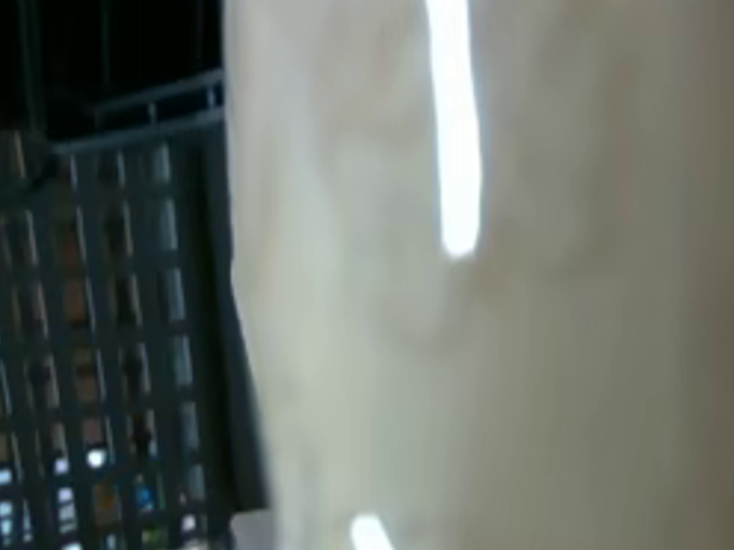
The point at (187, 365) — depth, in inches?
Approximately 20.2 in.
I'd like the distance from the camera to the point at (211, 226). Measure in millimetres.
About 507 mm.
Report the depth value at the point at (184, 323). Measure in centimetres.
I'd estimate 50.9 cm.
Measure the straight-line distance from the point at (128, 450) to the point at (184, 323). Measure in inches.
Somewhere around 2.9 in.
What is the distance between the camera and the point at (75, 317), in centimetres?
Depth: 48.7 cm.
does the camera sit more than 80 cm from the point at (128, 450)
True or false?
false
